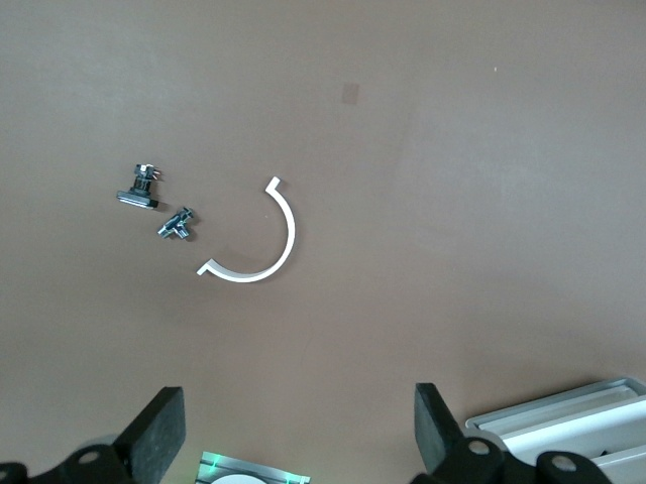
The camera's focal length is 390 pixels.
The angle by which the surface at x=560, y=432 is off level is 2°.
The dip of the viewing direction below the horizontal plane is 81°.
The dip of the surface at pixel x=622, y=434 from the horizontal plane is 22°.
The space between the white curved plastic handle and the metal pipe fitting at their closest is 0.05 m.
